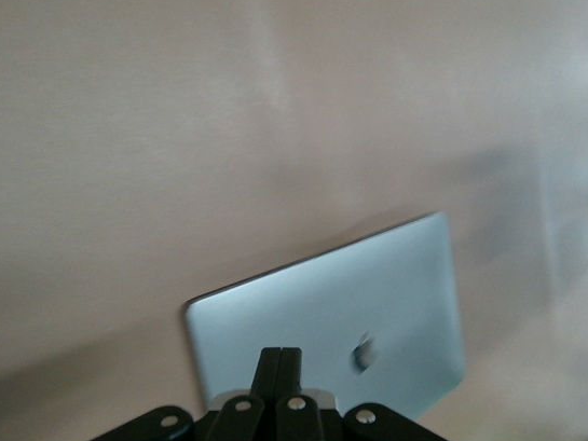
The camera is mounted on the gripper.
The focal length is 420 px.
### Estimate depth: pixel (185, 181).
314 mm

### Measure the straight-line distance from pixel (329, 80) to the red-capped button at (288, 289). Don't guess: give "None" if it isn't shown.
None

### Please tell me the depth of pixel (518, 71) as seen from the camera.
577 mm

